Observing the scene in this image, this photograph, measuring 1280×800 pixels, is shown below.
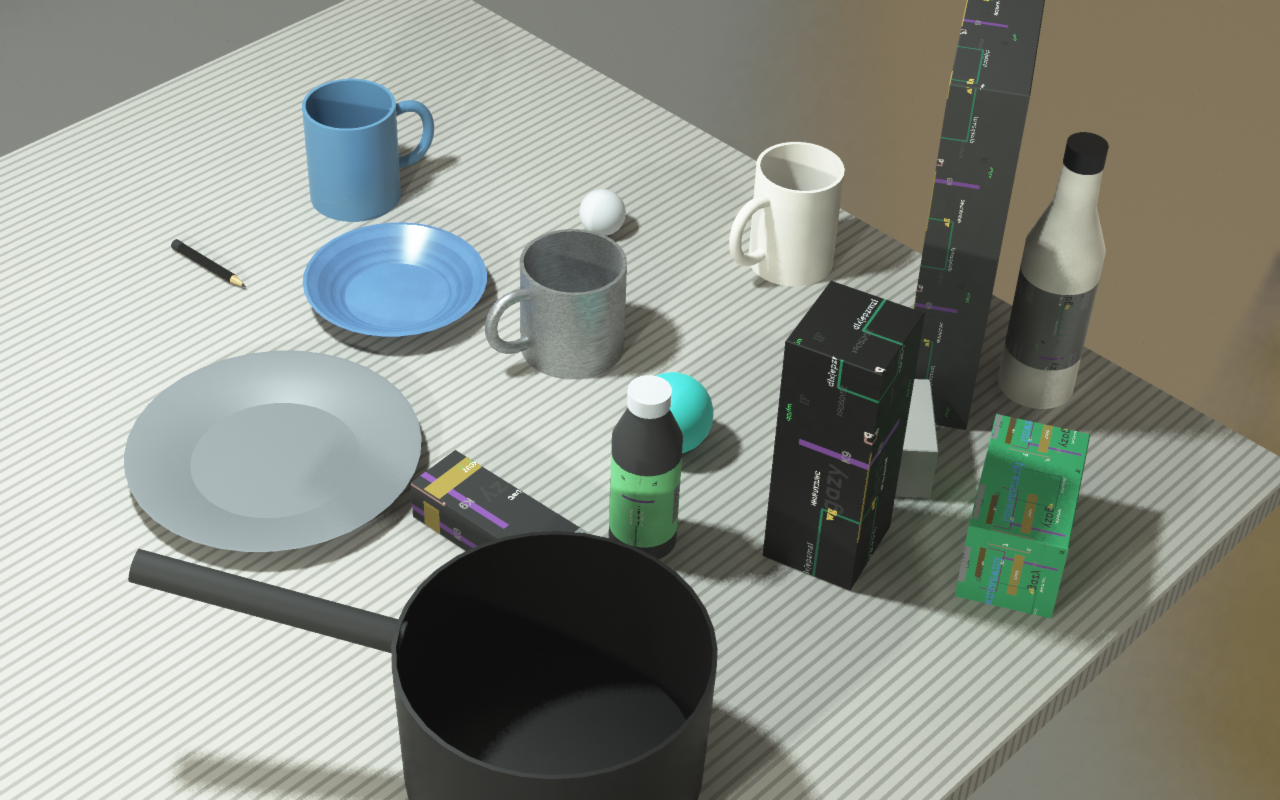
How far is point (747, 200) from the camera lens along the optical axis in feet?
5.862

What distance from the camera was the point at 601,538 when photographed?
131.1 cm

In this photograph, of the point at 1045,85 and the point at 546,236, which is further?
the point at 1045,85

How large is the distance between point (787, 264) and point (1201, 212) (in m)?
1.845

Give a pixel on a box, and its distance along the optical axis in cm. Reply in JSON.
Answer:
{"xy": [973, 195], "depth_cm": 142.8}

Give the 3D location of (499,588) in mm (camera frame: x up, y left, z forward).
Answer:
(-124, 93, 1333)

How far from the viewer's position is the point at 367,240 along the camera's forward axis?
66.88 inches

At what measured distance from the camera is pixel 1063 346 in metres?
1.551

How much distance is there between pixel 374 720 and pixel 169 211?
23.61 inches

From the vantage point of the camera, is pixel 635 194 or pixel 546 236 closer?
pixel 546 236

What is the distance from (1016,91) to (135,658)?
0.710 meters

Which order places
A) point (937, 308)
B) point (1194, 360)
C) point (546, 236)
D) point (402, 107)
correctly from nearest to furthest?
1. point (937, 308)
2. point (546, 236)
3. point (402, 107)
4. point (1194, 360)

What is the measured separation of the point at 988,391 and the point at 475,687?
50.1cm

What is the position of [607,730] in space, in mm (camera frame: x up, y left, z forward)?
(-218, 21, 1335)

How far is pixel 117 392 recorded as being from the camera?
5.156 ft

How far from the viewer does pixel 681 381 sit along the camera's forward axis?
4.954 feet

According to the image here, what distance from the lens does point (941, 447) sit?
1556 millimetres

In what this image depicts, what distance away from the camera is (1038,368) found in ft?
5.140
